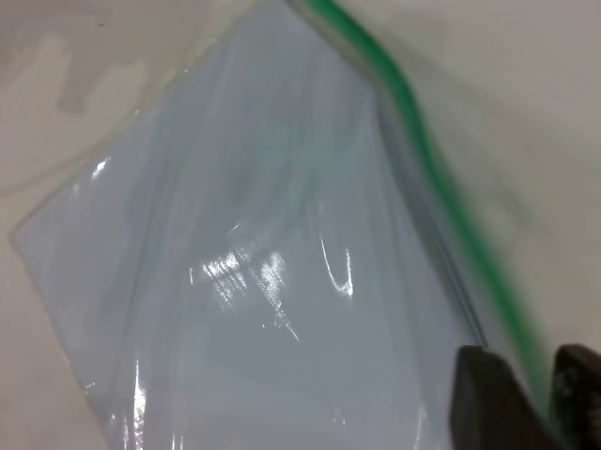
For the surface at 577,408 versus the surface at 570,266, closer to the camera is the surface at 577,408.
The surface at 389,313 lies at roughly 25.5 centimetres from the camera.
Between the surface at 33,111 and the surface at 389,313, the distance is 27.7 centimetres.
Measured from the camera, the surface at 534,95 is 25.8 centimetres away.
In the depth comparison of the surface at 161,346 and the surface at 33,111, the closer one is the surface at 161,346.
